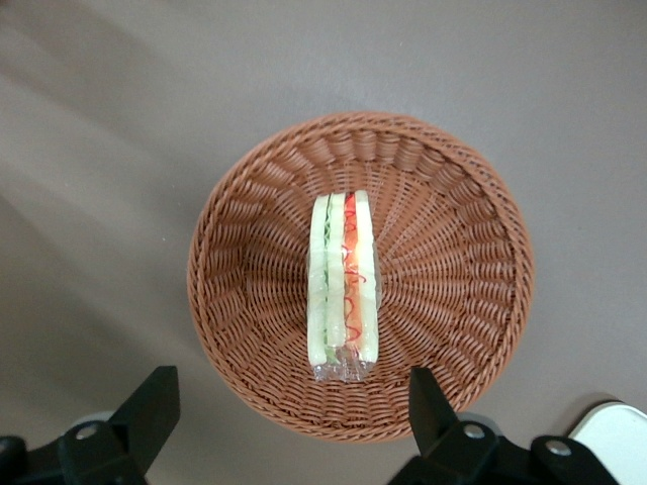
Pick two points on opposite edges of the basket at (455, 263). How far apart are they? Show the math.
Real size ≈ 29.1 cm
Edge pixels: (204, 348), (515, 204)
Apparent size = √((515 - 204)² + (348 - 204)²) = 343 px
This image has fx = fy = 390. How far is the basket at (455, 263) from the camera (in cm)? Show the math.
Distance = focal length × real size / apparent size = 390 × 29.1 / 343 = 33.1 cm
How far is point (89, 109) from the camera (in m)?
0.358
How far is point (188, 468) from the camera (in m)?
0.430
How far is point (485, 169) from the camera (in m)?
0.310
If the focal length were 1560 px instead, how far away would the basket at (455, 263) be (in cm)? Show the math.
Distance = focal length × real size / apparent size = 1560 × 29.1 / 343 = 132.3 cm
